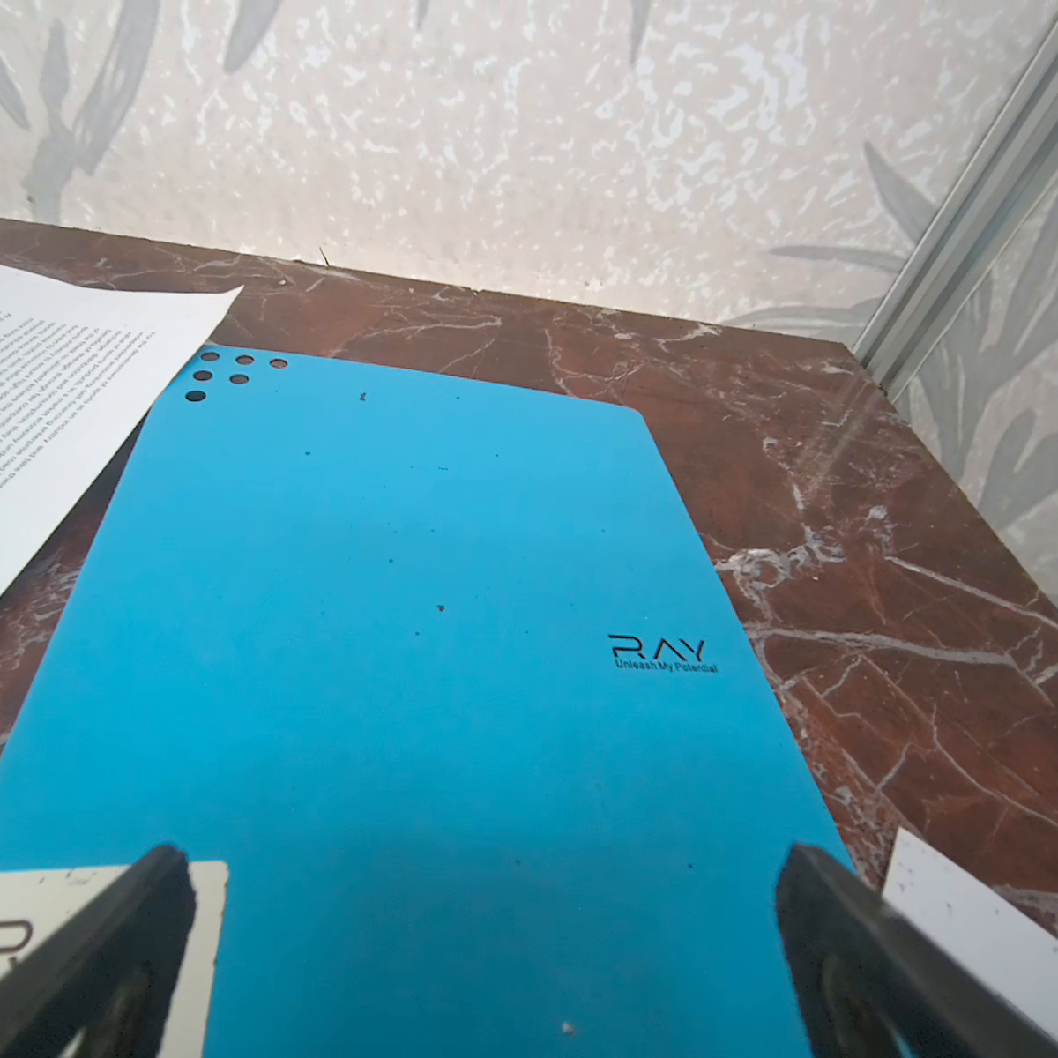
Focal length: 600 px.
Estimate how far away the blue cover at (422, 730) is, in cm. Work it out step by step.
Physical span ≈ 23.5 cm
Endpoints: (40, 669), (818, 793)
Span in the image = √((818 - 40)² + (793 - 669)²) = 788 px
Distance from the camera = focal length × physical span / span in the image = 600 × 23.5 / 788 = 17.9 cm
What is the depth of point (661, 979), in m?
0.147
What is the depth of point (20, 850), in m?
0.136
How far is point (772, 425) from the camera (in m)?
0.348
